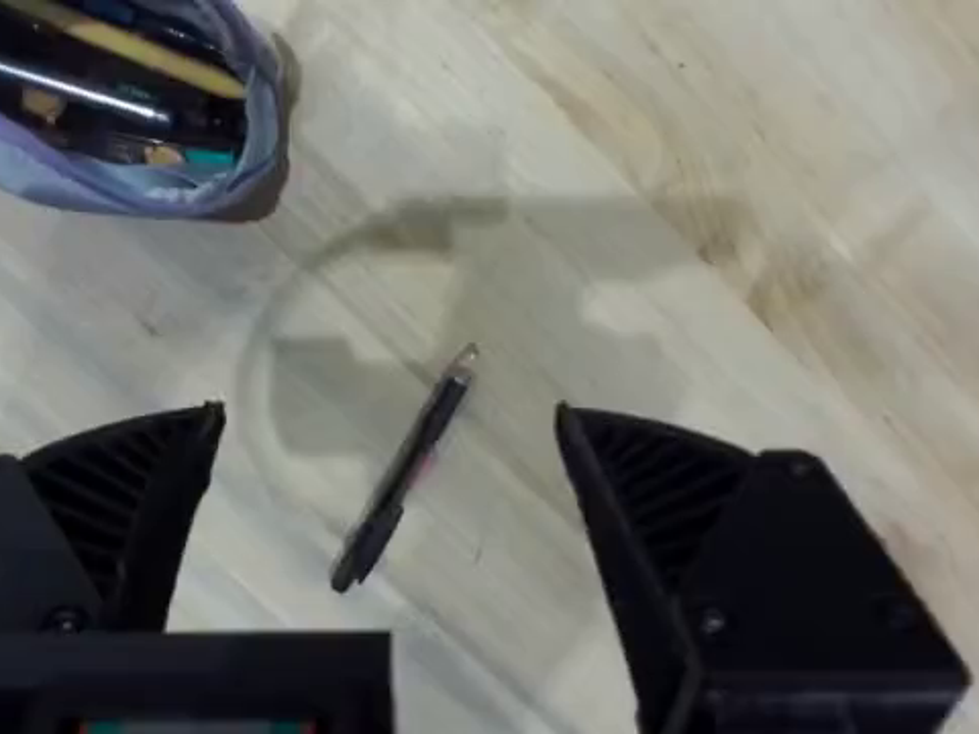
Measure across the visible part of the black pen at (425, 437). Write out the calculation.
Real size ~ 14.7 cm
Opposite edges: (338, 593), (476, 347)
Size in the image = sqrt((476 - 338)**2 + (593 - 347)**2) = 282 px
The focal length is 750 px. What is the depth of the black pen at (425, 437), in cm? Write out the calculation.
Depth = focal length * real size / size in the image = 750 * 14.7 / 282 = 39.1 cm
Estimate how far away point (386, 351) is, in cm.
36.9
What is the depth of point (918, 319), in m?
0.357
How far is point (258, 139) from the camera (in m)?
0.311
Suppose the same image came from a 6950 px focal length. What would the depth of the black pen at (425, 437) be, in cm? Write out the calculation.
Depth = focal length * real size / size in the image = 6950 * 14.7 / 282 = 362.3 cm
